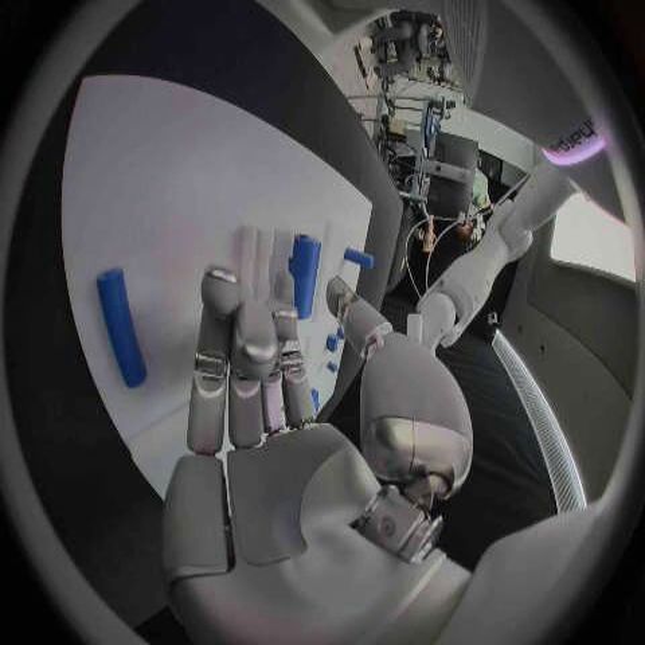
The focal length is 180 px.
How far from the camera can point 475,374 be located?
1.46 m

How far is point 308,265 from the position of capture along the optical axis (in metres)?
0.15

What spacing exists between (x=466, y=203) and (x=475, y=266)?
3.131 feet

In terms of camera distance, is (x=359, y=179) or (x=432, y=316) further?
(x=432, y=316)

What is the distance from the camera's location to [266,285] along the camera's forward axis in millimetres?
150

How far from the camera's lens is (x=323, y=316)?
0.26 meters

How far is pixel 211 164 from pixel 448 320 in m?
0.41

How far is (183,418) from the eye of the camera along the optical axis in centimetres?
11.4

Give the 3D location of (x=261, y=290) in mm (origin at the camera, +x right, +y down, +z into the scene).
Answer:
(-48, -21, 147)

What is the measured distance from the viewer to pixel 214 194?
9.0 centimetres

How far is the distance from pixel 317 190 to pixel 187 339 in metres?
0.16

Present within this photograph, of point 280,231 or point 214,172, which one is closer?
point 214,172

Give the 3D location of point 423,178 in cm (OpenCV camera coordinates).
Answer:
(75.9, -82.8, 100.9)

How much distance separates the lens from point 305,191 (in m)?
0.15

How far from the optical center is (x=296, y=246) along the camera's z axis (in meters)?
0.14

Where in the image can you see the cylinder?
(122,327)

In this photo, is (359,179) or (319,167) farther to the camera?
(359,179)

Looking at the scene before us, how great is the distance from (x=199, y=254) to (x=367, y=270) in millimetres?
366
